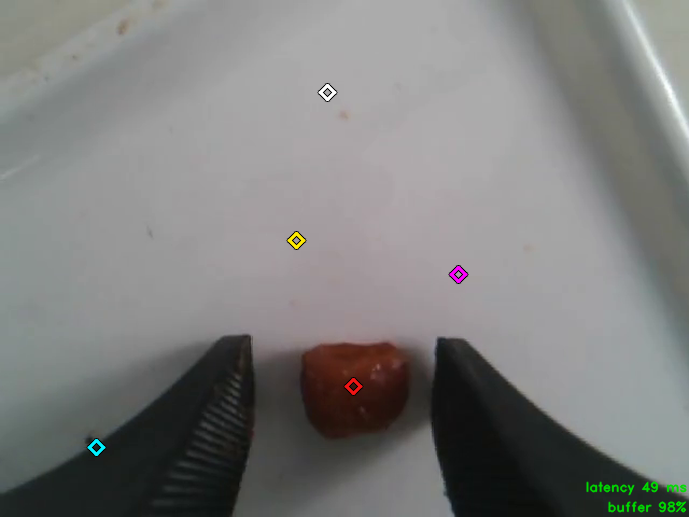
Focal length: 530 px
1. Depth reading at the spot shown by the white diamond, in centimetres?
12 cm
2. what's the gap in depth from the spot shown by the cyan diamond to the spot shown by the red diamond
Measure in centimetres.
4 cm
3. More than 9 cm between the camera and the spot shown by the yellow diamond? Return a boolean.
true
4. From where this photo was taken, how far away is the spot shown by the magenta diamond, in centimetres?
13 cm
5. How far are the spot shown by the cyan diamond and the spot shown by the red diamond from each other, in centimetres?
5 cm
